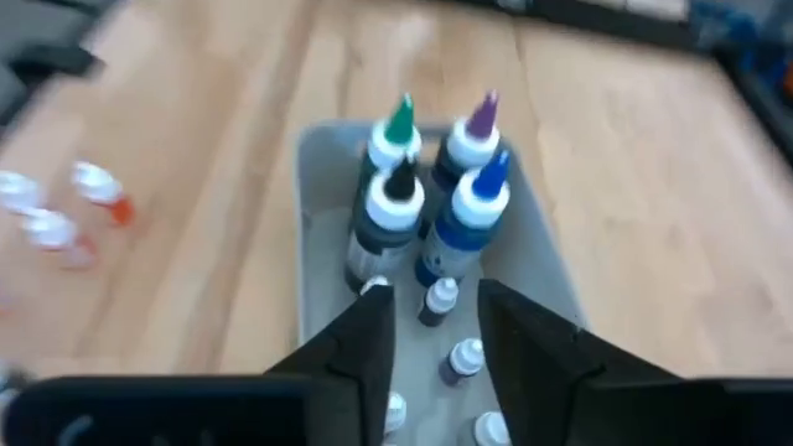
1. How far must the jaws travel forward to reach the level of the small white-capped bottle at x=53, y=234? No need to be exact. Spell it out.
one hundred four millimetres
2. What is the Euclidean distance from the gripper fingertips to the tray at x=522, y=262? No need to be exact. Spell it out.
one hundred forty-nine millimetres
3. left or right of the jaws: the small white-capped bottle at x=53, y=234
left
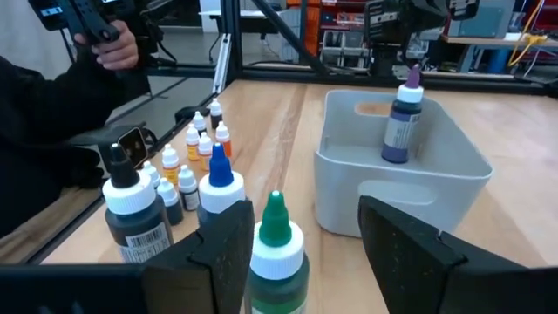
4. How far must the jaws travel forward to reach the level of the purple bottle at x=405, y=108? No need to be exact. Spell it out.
two hundred thirty-eight millimetres
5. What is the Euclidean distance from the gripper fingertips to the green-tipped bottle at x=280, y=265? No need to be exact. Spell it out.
thirty-five millimetres
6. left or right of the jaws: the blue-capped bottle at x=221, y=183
left
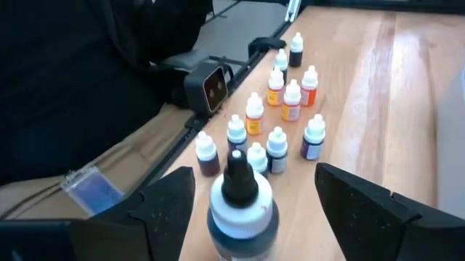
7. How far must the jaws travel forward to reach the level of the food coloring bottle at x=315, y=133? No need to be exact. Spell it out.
ninety-six millimetres
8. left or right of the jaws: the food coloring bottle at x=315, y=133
right
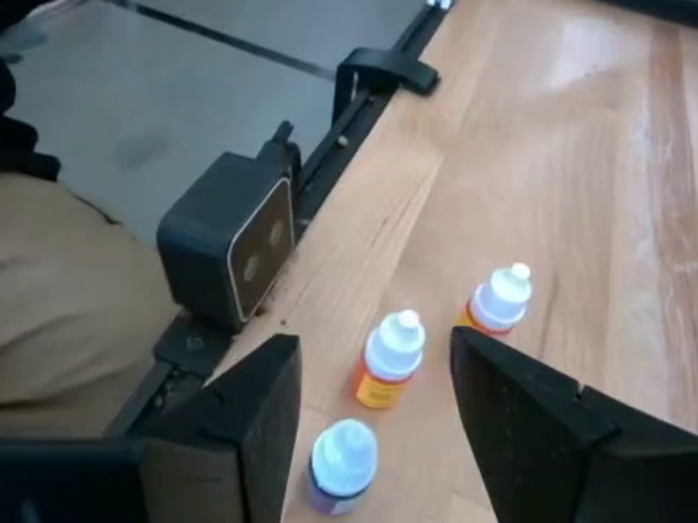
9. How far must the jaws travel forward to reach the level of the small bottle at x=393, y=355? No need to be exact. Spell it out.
twenty-seven millimetres
